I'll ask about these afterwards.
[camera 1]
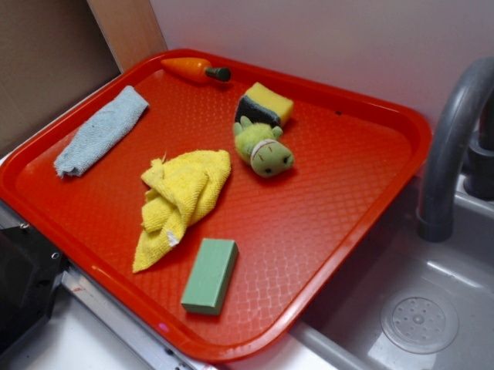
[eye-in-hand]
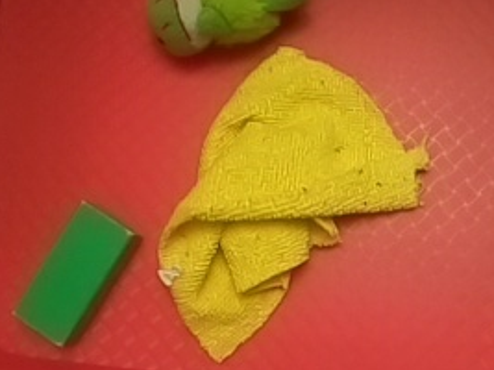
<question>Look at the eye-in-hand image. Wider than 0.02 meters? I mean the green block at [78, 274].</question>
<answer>Yes</answer>
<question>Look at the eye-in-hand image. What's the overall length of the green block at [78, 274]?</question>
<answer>Approximately 0.063 meters</answer>
